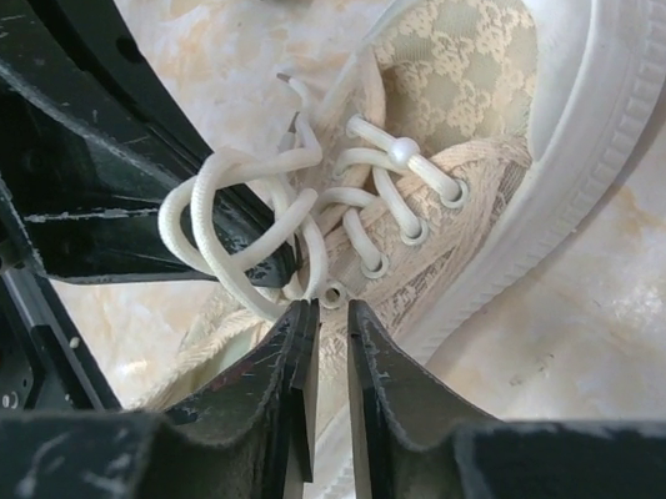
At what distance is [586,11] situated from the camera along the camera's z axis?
137 millimetres

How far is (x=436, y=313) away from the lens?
0.168 meters

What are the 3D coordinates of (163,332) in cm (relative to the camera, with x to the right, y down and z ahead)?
(-10.2, 5.0, 32.9)

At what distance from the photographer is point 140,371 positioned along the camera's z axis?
0.342 meters

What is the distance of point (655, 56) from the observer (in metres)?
0.149

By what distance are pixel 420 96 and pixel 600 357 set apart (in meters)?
0.105

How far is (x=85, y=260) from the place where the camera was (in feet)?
0.574

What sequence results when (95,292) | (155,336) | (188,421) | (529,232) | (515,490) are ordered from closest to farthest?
(515,490), (188,421), (529,232), (155,336), (95,292)

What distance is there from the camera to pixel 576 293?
0.180 meters

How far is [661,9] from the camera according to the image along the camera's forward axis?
5.74 inches

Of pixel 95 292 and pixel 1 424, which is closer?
pixel 1 424

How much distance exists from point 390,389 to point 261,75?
24.0 cm

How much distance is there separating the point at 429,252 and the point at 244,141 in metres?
0.168

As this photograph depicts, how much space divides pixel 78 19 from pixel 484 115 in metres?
0.121

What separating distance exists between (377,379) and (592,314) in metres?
0.116

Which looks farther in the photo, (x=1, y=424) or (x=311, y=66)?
(x=311, y=66)

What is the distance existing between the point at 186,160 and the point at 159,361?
20.9 cm

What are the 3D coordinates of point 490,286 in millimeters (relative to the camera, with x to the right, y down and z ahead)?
(51, 12, 173)

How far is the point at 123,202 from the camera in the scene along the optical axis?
16.1cm

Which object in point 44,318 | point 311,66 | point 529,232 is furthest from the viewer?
point 44,318

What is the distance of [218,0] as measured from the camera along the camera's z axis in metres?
0.322

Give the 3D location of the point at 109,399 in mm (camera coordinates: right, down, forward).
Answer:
(-151, 102, 370)

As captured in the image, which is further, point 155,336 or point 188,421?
point 155,336
